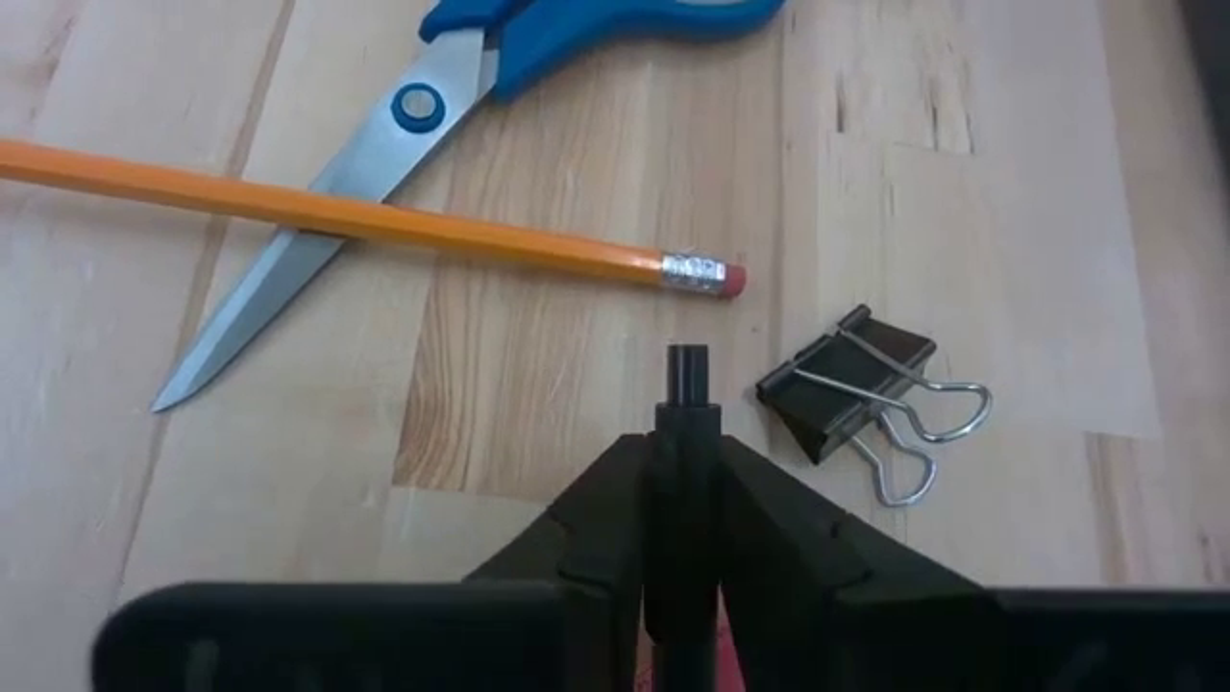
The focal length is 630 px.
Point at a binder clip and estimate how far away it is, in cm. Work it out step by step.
Position in the image: (835, 391)
Edge pixels: (824, 458), (929, 338)
Span in the image = √((929 − 824)² + (458 − 338)²) = 159 px
Actual span ≈ 3.3 cm
Depth = focal length × actual span ÷ span in the image = 630 × 3.3 ÷ 159 = 13.1 cm
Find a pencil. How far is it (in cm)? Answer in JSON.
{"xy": [35, 164], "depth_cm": 11.5}
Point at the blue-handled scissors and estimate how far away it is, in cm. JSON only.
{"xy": [502, 41], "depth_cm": 14.2}
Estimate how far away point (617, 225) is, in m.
0.145
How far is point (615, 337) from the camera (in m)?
0.138
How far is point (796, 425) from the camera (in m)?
0.131
